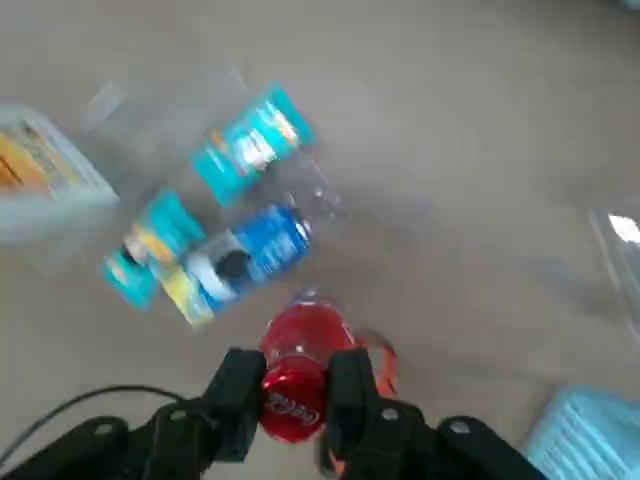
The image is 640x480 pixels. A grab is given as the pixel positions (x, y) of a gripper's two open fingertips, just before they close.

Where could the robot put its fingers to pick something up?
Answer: [[133, 223], [184, 268]]

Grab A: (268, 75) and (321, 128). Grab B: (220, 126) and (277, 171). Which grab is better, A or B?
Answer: B

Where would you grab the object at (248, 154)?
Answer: [[230, 119], [274, 176]]

